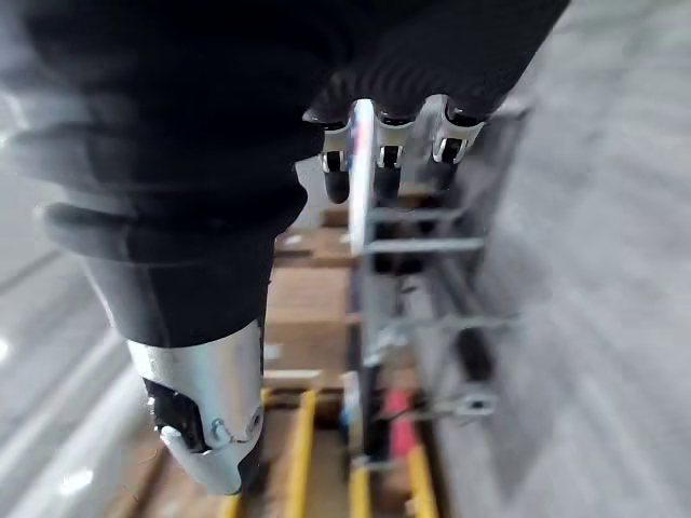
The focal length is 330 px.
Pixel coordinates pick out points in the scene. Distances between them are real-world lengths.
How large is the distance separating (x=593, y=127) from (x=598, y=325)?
0.596 metres

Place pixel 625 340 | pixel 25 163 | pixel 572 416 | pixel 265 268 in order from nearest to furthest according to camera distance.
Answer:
pixel 25 163 < pixel 265 268 < pixel 625 340 < pixel 572 416

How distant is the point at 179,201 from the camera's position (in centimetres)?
5.0

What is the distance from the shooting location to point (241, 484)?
0.159 m

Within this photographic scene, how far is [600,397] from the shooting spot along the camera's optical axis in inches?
38.77

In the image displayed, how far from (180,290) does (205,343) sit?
1.9 centimetres

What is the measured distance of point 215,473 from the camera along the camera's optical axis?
147mm

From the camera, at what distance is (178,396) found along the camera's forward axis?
0.082 metres

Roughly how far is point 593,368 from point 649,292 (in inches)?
12.28

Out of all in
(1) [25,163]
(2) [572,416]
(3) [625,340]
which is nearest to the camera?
(1) [25,163]

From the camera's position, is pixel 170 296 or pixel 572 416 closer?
pixel 170 296

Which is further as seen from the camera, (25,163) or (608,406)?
(608,406)

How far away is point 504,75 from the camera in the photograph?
0.228 ft

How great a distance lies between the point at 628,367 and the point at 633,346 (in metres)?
0.061

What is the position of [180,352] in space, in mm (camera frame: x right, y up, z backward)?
(-37, -20, -78)

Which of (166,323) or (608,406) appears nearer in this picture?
(166,323)

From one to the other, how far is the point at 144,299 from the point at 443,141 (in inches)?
4.18

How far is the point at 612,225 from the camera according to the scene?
926 millimetres

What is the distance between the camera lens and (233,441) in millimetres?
99

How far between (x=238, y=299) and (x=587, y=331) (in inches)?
50.23

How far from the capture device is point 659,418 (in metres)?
0.802

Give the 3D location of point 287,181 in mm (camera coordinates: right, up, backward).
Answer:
(-9, 16, -60)

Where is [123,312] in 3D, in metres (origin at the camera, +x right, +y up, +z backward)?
(-0.044, -0.009, -0.067)
